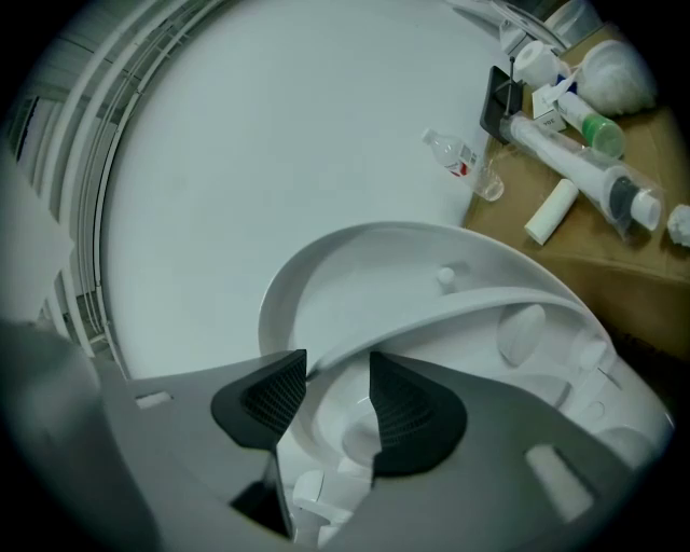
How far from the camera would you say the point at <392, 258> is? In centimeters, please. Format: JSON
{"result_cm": 16.1}
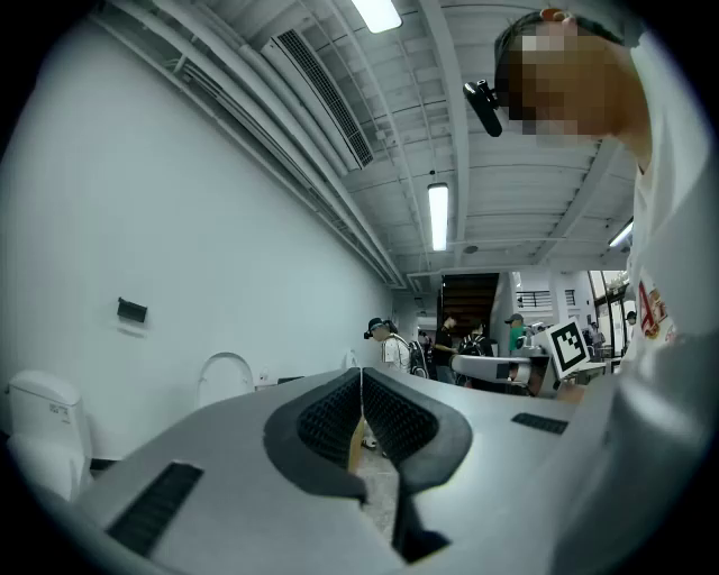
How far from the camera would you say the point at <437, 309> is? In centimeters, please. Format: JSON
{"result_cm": 414.1}
